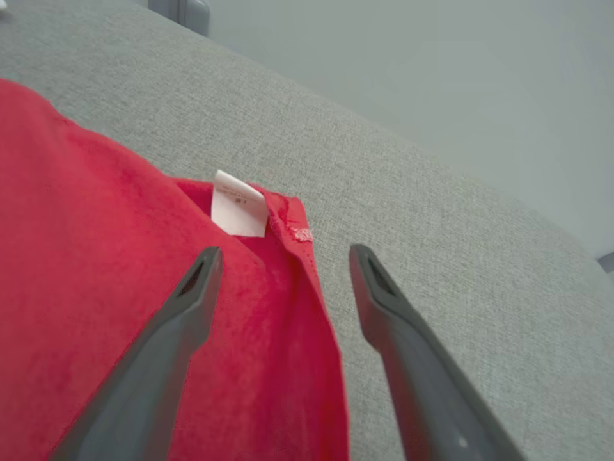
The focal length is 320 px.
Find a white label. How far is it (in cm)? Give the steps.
Position in the image: (238, 204)
Edges: (212, 201), (267, 207)
Apparent size = √((267 − 212)² + (207 − 201)²) = 55 px
True size ≈ 2.5 cm
Distance from the camera = focal length × true size / apparent size = 320 × 2.5 / 55 = 14.5 cm
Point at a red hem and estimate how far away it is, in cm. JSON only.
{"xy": [311, 289], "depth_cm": 13.5}
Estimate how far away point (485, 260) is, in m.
0.203
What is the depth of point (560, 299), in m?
0.212
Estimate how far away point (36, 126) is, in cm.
13.1
